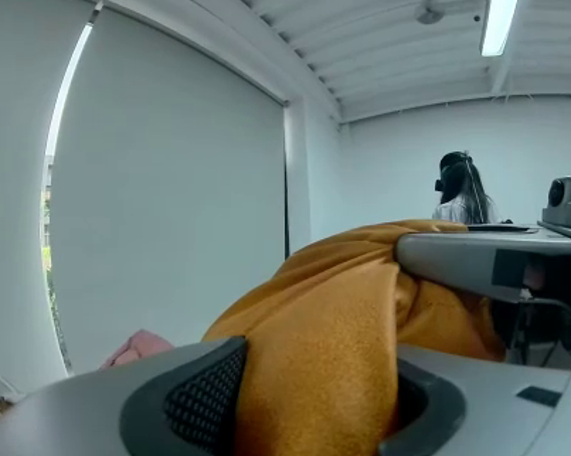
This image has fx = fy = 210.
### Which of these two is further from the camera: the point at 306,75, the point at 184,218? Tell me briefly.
Probably the point at 306,75.

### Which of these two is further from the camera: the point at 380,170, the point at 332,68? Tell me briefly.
Probably the point at 380,170.

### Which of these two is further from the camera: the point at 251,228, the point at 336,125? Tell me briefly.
Probably the point at 336,125.

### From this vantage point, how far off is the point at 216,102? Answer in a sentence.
It's roughly 1.26 m from the lens.

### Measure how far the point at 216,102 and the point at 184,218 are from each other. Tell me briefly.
Looks like 0.79 m.

